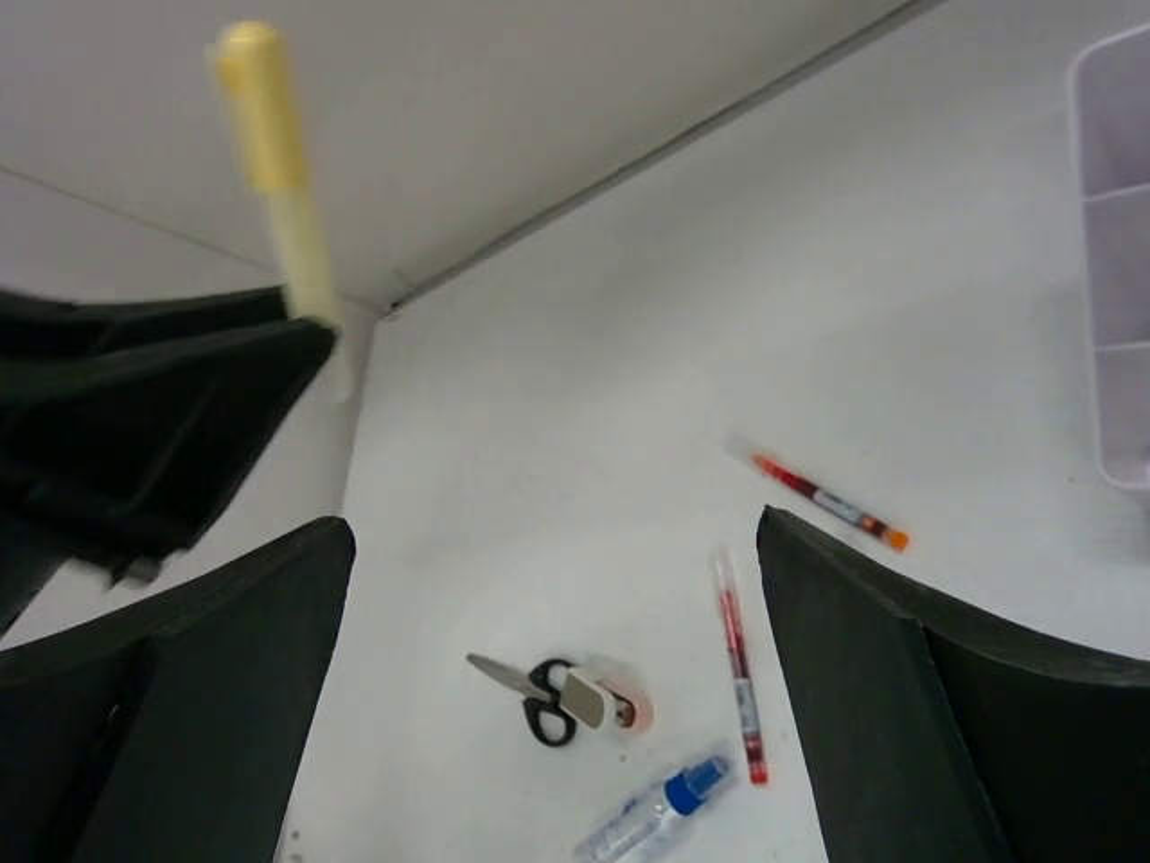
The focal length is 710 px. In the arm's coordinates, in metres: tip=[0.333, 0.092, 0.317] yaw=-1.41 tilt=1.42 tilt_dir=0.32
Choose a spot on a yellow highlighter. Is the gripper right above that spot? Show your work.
Yellow highlighter: pixel (248, 58)
Spot straight below the gripper: (1019, 671)
Gap right in the picture ≈ -0.040 m
Gap up in the picture ≈ 0.123 m
Picture right, in the arm's axes = (cos(yaw), sin(yaw)) = (cos(-1.41), sin(-1.41)) = (0.160, -0.987)
Picture up, in the arm's axes = (-sin(yaw), cos(yaw)) = (0.987, 0.160)
Move = gap right × picture right + gap up × picture up = -0.040 × (0.160, -0.987) + 0.123 × (0.987, 0.160) = (0.115, 0.059) m
Target = tip + move = (0.333, 0.092) + (0.115, 0.059) = (0.448, 0.151) m
Distance to move = √(0.115² + 0.059²) = 0.129 m
Lined up (within 0.02 m)? 0.129 ≥ 0.02, so no
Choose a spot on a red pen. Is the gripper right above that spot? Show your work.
Red pen: pixel (725, 567)
Spot straight below the gripper: (1019, 671)
Gap right in the picture ≈ -0.156 m
Gap up in the picture ≈ 0.084 m
Picture right, in the arm's axes = (cos(yaw), sin(yaw)) = (cos(-1.41), sin(-1.41)) = (0.160, -0.987)
Picture up, in the arm's axes = (-sin(yaw), cos(yaw)) = (0.987, 0.160)
Move = gap right × picture right + gap up × picture up = -0.156 × (0.160, -0.987) + 0.084 × (0.987, 0.160) = (0.058, 0.167) m
Target = tip + move = (0.333, 0.092) + (0.058, 0.167) = (0.391, 0.259) m
Distance to move = √(0.058² + 0.167²) = 0.177 m
Lined up (within 0.02 m)? 0.177 ≥ 0.02, so no
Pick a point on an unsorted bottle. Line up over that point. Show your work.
Unsorted bottle: pixel (653, 818)
Spot straight below the gripper: (1019, 671)
Gap right in the picture ≈ -0.214 m
Gap up in the picture ≈ -0.063 m
Picture right, in the arm's axes = (cos(yaw), sin(yaw)) = (cos(-1.41), sin(-1.41)) = (0.160, -0.987)
Picture up, in the arm's axes = (-sin(yaw), cos(yaw)) = (0.987, 0.160)
Move = gap right × picture right + gap up × picture up = -0.214 × (0.160, -0.987) + (-0.063) × (0.987, 0.160) = (-0.096, 0.201) m
Target = tip + move = (0.333, 0.092) + (-0.096, 0.201) = (0.237, 0.293) m
Distance to move = √((-0.096)² + 0.201²) = 0.223 m
Lined up to begin with (within 0.02 m)? 0.223 ≥ 0.02, so no
